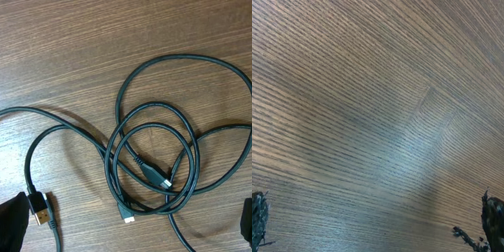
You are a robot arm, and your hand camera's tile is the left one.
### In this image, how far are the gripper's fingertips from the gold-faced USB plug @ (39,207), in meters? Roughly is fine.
~0.22 m

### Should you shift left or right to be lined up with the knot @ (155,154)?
Right

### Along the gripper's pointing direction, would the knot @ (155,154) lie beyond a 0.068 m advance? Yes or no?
Yes

